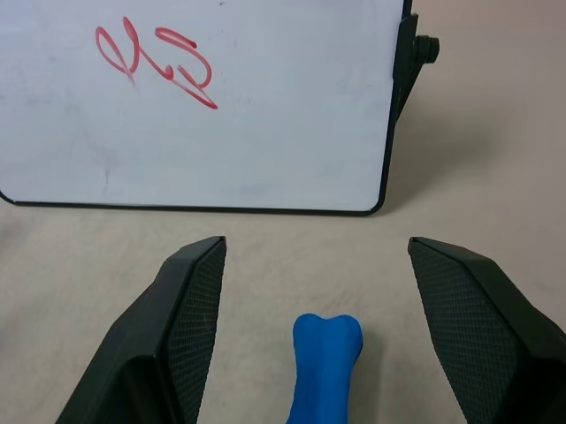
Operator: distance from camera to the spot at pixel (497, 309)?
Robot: Its depth is about 65 mm.
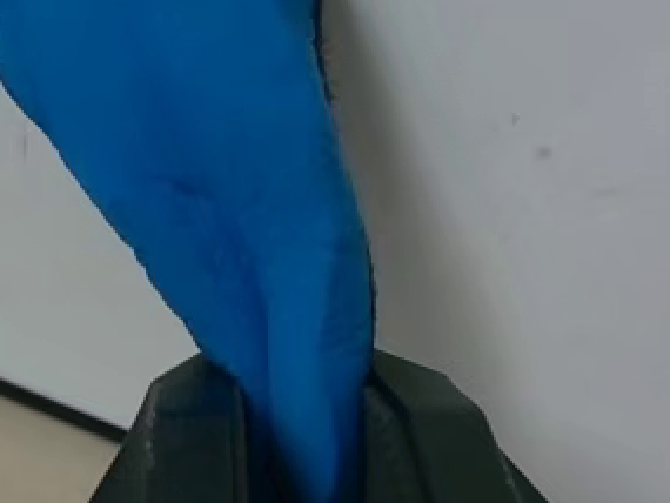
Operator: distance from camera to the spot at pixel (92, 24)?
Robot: Its depth is about 97 mm.
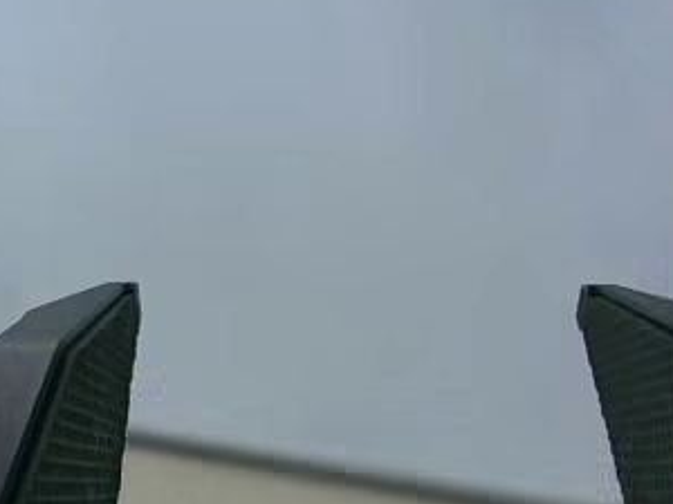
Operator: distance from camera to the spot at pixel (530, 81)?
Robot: Its depth is about 218 mm.
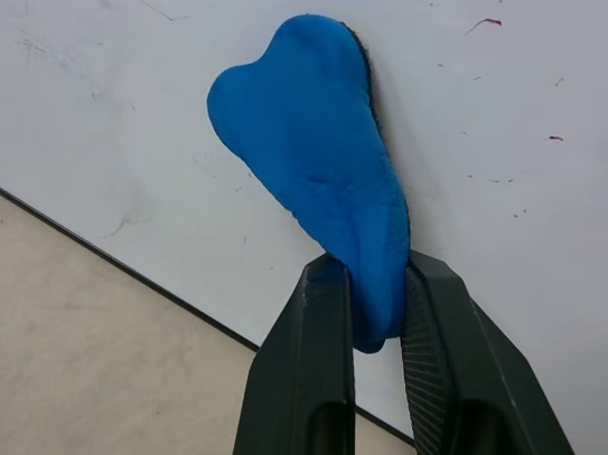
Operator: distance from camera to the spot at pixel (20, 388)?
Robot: Its depth is about 186 mm.
